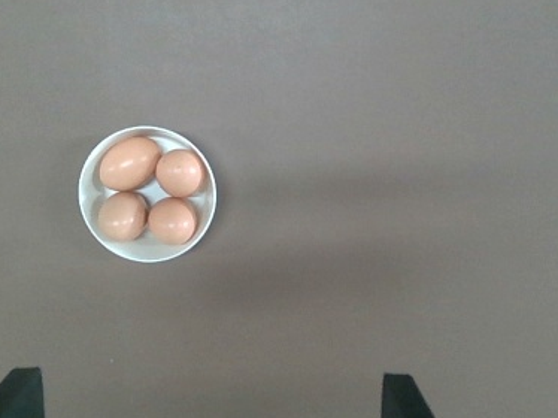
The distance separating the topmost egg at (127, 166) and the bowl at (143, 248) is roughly 7.5 cm.
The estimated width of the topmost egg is 5.9 cm.
